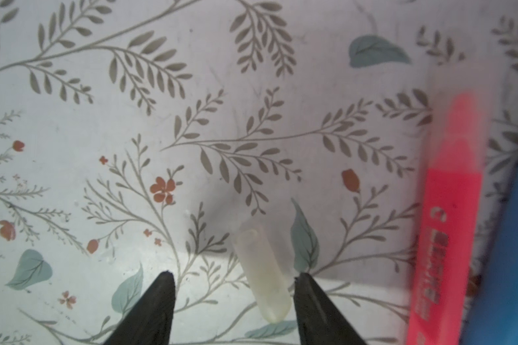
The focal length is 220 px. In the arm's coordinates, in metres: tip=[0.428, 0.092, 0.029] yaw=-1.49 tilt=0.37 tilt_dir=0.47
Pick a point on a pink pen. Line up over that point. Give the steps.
Pink pen: pixel (461, 93)
Going straight down, the gripper lands at: (236, 266)
Offset right in the image: about 0.085 m
Offset up in the image: about 0.074 m
Image right, in the arm's axes = (cos(yaw), sin(yaw)) = (cos(-1.49), sin(-1.49)) = (0.081, -0.997)
Image up, in the arm's axes = (-sin(yaw), cos(yaw)) = (0.997, 0.081)
Move = offset right * image right + offset up * image up = 0.085 * (0.081, -0.997) + 0.074 * (0.997, 0.081) = (0.081, -0.079) m
Target = tip + move = (0.428, 0.092) + (0.081, -0.079) = (0.509, 0.013) m
Length of the move = sqrt(0.081^2 + (-0.079)^2) = 0.113 m
Already lined up (within 0.02 m)? 0.113 >= 0.02, so no
